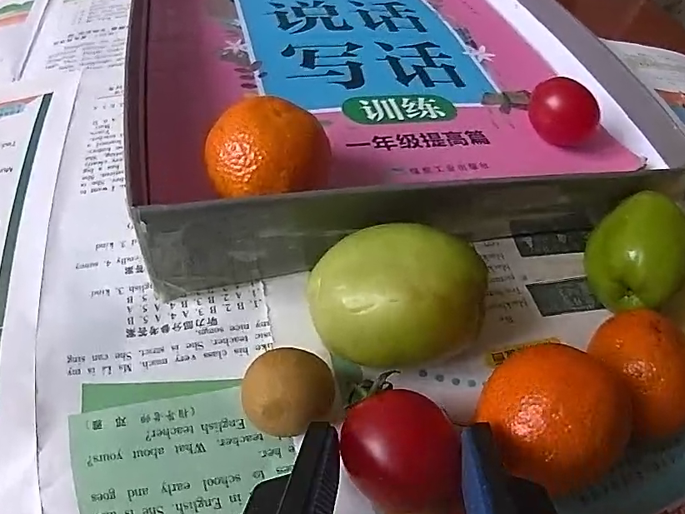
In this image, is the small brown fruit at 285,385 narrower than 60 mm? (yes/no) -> Yes
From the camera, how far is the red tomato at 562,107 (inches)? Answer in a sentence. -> The distance from the camera to the red tomato at 562,107 is 7.9 in.
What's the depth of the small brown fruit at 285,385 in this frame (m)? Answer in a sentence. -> From where the picture was taken, the small brown fruit at 285,385 is about 0.123 m away.
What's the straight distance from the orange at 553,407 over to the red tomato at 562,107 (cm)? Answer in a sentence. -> Going straight from the orange at 553,407 to the red tomato at 562,107 covers 13.9 cm.
